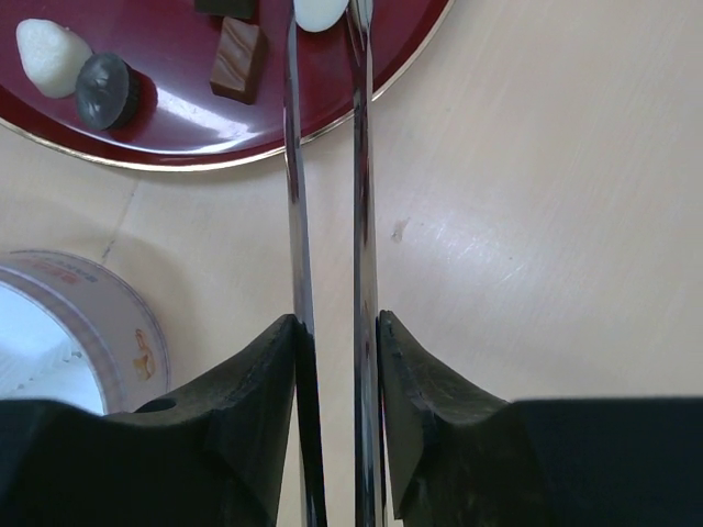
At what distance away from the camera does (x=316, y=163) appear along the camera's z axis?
23.3cm

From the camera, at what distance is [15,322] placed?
209 mm

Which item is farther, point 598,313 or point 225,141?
point 598,313

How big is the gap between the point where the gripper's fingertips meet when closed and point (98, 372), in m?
0.107

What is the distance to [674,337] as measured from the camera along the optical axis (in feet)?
0.843

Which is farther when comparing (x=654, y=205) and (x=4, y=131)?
(x=654, y=205)

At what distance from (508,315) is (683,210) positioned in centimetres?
11.9

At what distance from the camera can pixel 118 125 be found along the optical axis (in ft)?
0.702

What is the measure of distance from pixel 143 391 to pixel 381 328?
0.144m

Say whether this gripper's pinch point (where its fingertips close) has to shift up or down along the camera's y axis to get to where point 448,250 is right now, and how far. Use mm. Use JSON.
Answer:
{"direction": "up", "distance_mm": 28}

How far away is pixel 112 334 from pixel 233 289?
64 millimetres

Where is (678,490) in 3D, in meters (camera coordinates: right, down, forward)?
(0.023, 0.015, 0.030)

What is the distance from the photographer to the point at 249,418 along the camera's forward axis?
7.5 centimetres

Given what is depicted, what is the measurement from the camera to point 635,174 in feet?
0.800

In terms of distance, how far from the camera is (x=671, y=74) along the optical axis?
238 millimetres

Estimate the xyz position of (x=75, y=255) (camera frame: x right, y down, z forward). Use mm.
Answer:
(-150, -6, 232)

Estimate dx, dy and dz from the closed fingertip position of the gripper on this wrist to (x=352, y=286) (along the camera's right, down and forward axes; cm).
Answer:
(0.4, -0.9, 9.3)

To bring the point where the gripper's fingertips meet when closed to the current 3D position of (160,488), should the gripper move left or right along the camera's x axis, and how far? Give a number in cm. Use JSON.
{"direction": "left", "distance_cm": 1.6}

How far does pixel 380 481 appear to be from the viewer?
15.4 centimetres

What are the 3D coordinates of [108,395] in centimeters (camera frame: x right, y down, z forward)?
(-10.2, 5.4, 17.9)

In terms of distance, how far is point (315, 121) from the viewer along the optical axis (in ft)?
0.724

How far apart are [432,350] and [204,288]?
0.434 feet

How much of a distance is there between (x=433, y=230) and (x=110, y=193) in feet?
0.573

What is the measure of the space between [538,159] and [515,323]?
93 mm
